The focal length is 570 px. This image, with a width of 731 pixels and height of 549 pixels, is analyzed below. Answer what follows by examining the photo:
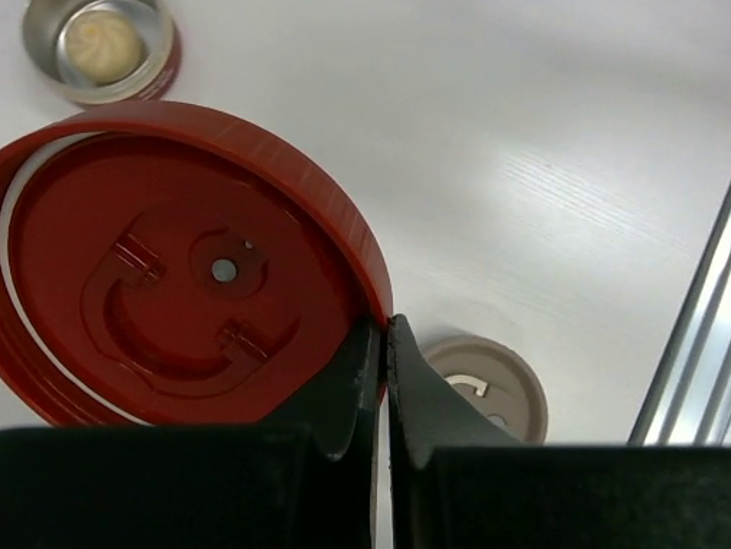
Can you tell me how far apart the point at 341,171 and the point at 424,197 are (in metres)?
0.075

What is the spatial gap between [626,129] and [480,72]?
14.1 centimetres

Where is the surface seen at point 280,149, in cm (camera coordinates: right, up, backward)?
(-1.9, 2.9, -12.9)

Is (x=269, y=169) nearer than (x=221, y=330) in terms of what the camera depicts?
Yes

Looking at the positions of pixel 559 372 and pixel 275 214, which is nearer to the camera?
pixel 275 214

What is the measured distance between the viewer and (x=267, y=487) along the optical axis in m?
0.034

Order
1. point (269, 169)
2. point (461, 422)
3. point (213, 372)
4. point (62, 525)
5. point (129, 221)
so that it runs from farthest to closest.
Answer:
point (213, 372) > point (129, 221) > point (269, 169) > point (461, 422) > point (62, 525)

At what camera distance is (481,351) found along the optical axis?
423 mm

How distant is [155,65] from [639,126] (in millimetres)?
420

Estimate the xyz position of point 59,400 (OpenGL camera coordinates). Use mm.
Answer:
(-92, -38, -171)

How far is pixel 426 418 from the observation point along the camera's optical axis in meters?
0.082

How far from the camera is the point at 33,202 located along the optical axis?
0.146 meters

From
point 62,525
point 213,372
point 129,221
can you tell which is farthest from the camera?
point 213,372

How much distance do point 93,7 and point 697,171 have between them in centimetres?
54.5

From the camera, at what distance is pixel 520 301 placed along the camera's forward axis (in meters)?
0.483

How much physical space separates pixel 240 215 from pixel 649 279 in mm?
446

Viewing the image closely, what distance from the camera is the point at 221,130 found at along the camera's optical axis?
125 mm

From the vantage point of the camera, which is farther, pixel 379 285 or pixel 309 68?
pixel 309 68

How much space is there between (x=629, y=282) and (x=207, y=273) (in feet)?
1.417

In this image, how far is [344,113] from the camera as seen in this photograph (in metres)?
0.494

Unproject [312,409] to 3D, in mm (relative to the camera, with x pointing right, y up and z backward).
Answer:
(-8, -20, -86)

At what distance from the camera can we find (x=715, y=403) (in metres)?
0.478

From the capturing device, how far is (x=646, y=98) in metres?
0.500
